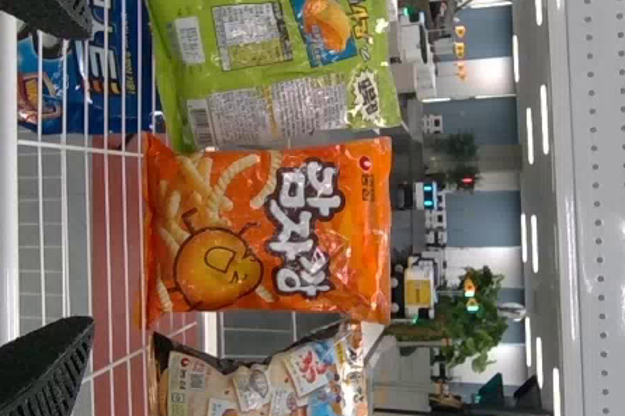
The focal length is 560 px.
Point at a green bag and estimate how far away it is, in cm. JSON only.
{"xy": [273, 59], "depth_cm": 50.2}
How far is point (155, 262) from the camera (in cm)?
46.6
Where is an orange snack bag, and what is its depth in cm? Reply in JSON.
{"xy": [252, 228], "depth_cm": 46.7}
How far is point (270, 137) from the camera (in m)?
0.52
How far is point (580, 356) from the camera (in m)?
0.46
